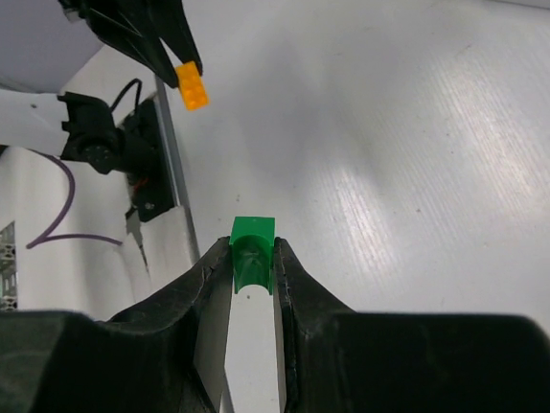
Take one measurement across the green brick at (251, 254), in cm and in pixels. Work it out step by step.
True size: about 1.3 cm
Edges: (231, 254), (272, 256)
Apparent size = sqrt((272 - 231)^2 + (256 - 254)^2) = 41 px
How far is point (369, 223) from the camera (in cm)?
38.3
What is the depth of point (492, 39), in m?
0.344
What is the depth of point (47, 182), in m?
0.787
